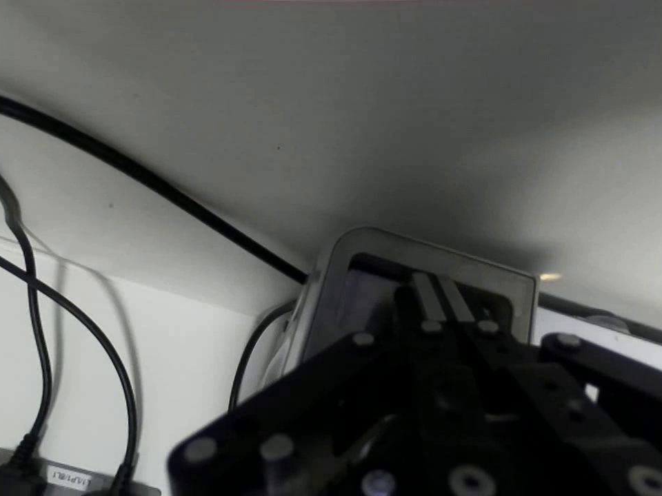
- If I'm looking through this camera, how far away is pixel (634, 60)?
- around 10.1 cm
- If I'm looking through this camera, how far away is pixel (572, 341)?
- around 12.0 cm
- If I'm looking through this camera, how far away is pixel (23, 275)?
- around 38.1 cm
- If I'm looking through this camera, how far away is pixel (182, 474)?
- around 8.1 cm
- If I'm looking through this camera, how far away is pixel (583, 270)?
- around 19.5 cm
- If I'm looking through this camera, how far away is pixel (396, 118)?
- around 13.8 cm
